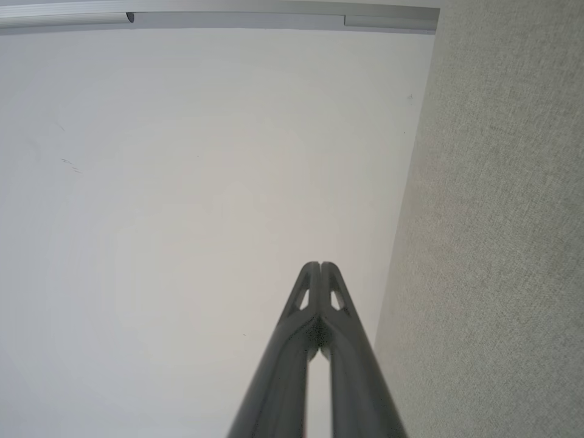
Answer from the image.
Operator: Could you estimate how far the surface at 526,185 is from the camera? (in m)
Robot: About 0.16 meters.
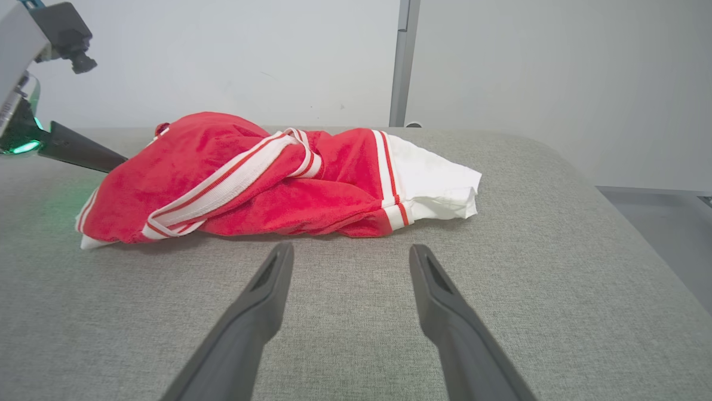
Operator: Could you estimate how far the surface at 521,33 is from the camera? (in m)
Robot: About 0.60 meters.
